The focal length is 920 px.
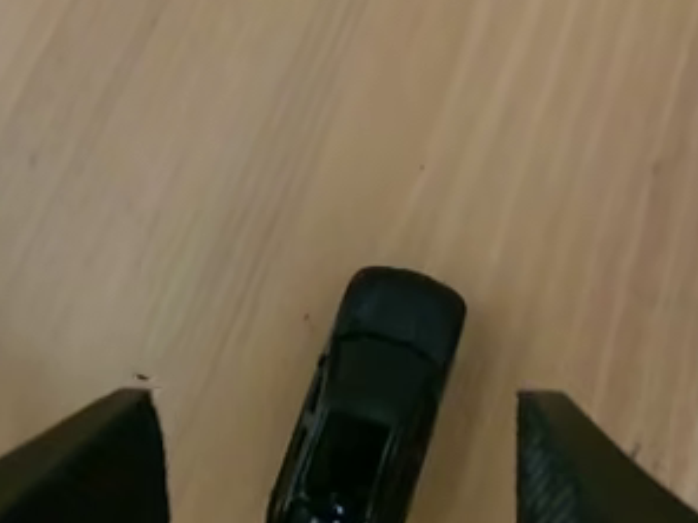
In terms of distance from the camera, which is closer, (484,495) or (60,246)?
(484,495)

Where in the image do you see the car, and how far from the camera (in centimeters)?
[369, 427], 19.0 centimeters

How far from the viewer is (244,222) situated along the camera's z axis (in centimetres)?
22.4

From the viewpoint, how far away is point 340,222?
0.221 metres

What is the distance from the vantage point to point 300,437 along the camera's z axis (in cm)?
19.2

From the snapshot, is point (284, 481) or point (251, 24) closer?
point (284, 481)

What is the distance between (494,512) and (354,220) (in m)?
0.074

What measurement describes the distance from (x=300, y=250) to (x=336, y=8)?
65 millimetres

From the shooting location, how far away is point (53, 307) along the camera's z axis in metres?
0.224

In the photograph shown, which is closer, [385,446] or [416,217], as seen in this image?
[385,446]

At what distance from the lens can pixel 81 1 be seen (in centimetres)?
24.3

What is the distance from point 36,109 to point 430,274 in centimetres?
10.9

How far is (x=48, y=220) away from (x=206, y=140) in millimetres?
42

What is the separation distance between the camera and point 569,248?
213mm

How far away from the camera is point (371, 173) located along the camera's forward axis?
22.3cm

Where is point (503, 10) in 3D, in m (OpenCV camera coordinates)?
(0.040, -0.065, 0.229)

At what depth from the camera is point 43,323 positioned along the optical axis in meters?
0.224

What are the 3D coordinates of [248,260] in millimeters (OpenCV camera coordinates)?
(-23, -1, 222)
